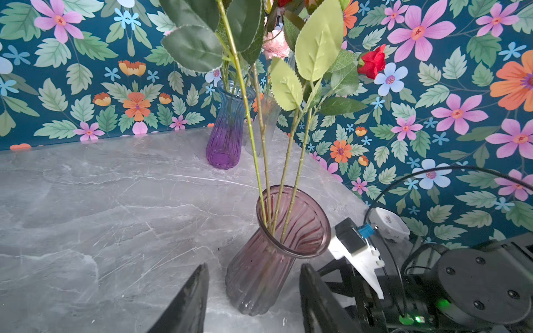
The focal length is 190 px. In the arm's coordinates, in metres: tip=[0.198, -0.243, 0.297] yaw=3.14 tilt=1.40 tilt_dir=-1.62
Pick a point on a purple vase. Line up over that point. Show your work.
Purple vase: pixel (225, 138)
Where the gripper would land: below the image
Gap right in the image ~ -0.034 m
Gap up in the image ~ 0.416 m
Image right, in the arm's axes = (cos(yaw), sin(yaw)) = (cos(3.14), sin(3.14)) = (-1.000, 0.002)
Image up, in the arm's axes = (-sin(yaw), cos(yaw)) = (-0.002, -1.000)
Move = gap right * image right + gap up * image up = -0.034 * (-1.000, 0.002) + 0.416 * (-0.002, -1.000) = (0.033, -0.416) m
New position = tip + move = (0.198, -0.243) + (0.033, -0.416) = (0.231, -0.659) m
Length of the move = sqrt(0.033**2 + (-0.416)**2) = 0.417 m
Lined up already (within 0.02 m)? 0.417 >= 0.02, so no
